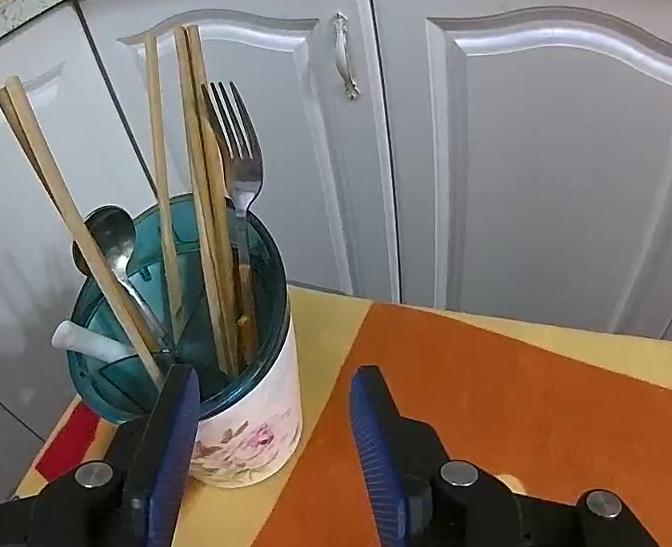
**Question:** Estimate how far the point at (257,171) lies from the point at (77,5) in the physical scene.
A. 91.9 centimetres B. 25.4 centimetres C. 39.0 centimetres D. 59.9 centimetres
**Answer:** D

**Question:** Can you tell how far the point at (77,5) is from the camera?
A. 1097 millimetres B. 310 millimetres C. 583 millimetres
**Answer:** C

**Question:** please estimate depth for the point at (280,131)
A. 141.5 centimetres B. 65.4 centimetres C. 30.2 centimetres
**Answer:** B

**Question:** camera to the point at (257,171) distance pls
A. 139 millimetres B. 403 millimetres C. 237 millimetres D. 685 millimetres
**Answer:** C

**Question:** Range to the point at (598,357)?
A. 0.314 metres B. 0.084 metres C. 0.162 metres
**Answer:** A

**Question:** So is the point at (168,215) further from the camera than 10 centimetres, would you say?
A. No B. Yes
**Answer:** B

